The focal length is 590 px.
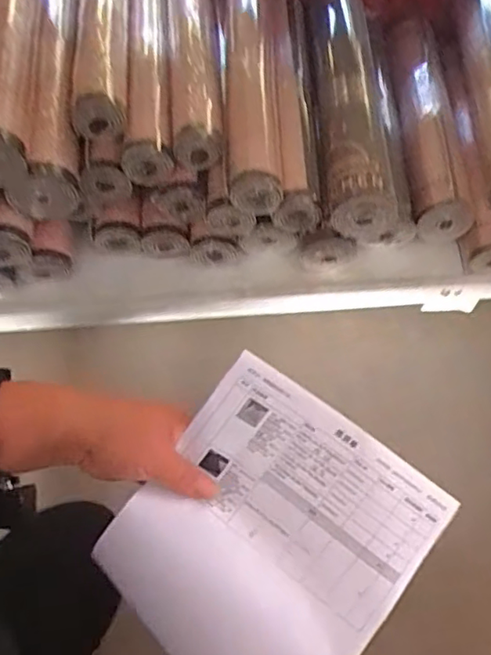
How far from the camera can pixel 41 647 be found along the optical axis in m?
0.650

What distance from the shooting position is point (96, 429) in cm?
44.8

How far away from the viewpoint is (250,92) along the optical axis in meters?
1.096

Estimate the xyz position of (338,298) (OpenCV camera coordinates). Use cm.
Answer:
(17.3, -5.4, 108.7)

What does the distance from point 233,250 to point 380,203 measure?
28.4 cm

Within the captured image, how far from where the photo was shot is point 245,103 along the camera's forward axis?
3.685 ft

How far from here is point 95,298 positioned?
108.2 cm

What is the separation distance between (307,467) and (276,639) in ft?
0.456

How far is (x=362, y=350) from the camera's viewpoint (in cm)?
123.6

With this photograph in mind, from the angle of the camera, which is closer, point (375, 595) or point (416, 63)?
point (375, 595)

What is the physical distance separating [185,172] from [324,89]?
295 mm

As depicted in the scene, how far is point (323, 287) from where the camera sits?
1.073 metres

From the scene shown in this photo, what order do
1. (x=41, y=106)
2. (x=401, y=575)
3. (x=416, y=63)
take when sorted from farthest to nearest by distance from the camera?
(x=416, y=63)
(x=41, y=106)
(x=401, y=575)

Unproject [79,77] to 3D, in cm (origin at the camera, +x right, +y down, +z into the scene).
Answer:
(-31.4, -47.5, 115.6)

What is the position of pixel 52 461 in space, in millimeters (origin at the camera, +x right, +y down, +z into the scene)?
(-146, 102, 460)

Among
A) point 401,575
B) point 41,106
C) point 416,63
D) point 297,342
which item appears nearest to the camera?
point 401,575

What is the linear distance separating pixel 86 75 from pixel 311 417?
3.023 ft

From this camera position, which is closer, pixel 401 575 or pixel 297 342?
pixel 401 575

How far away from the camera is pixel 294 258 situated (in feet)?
3.462

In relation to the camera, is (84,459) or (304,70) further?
(304,70)

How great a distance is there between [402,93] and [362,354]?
0.521 metres

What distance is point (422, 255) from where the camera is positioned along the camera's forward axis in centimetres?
106.4

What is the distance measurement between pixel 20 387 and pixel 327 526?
0.854ft
